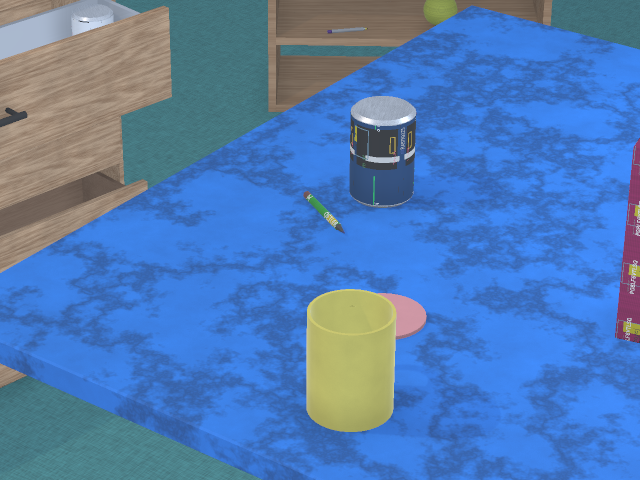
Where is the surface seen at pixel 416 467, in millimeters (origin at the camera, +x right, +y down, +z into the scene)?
(88, 206, 1707)

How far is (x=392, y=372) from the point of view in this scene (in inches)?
69.12

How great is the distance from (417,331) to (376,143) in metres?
0.281

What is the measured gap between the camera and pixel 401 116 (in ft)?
6.900

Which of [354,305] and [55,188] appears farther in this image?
[55,188]

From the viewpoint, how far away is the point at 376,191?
6.997 feet

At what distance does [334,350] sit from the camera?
1.715 m

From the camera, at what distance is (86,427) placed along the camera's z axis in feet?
9.973

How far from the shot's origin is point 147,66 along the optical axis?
9.536 feet

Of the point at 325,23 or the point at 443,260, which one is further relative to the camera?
the point at 325,23

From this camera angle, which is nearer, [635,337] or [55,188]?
[635,337]

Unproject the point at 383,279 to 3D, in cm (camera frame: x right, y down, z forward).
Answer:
(6.8, 4.2, 200.4)

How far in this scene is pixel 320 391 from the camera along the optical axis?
1.747 meters

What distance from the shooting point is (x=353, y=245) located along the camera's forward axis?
206.9cm

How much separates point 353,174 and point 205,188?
0.580 feet

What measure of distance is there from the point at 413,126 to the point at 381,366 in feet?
1.500

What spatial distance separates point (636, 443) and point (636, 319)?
7.09 inches

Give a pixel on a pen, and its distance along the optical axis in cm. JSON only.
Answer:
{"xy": [323, 211], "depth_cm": 212.2}
